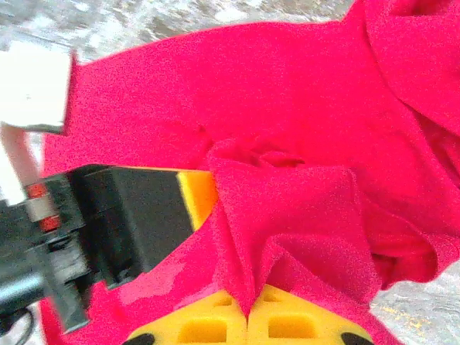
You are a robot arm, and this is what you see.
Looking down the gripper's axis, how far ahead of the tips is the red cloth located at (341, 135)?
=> 185 mm
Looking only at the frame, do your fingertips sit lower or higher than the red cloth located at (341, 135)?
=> Lower
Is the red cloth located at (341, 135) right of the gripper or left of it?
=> Right
